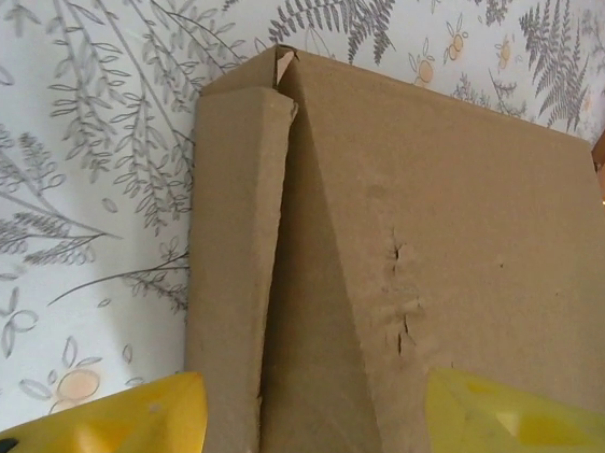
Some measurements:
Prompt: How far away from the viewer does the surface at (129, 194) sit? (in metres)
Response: Around 0.145 metres

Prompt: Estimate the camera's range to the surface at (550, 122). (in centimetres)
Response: Around 35.7 centimetres

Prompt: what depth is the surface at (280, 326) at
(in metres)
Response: Around 0.125 metres

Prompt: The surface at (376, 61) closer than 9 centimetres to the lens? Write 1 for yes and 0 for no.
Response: 0

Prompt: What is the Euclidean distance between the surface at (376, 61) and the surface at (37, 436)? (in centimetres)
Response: Around 20.2 centimetres

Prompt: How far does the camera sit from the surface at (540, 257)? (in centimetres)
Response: Around 19.7 centimetres

